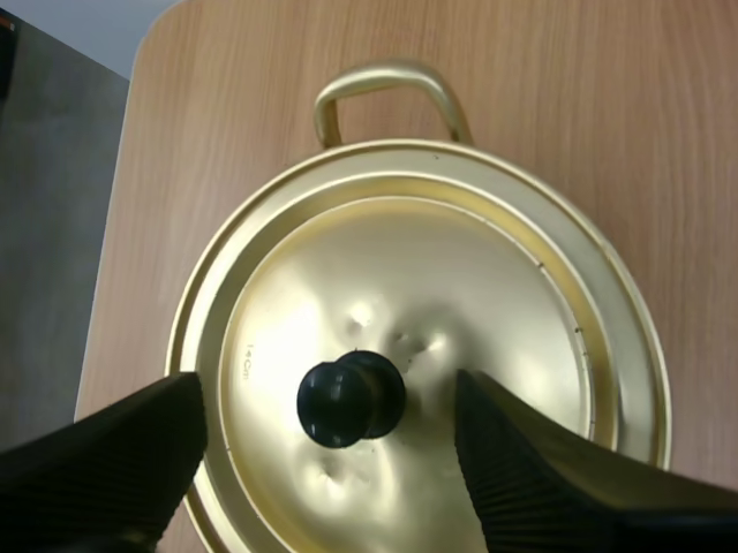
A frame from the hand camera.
Prompt: quick one: does the black knob move right or left to get to the lid?
Response: right

Prompt: Which way does the lid have to go in the picture to reach the black knob? Up or down?
Response: down

Prompt: Is the black knob narrow enough for a 10 mm grip? Reply YES or NO.
Response: NO

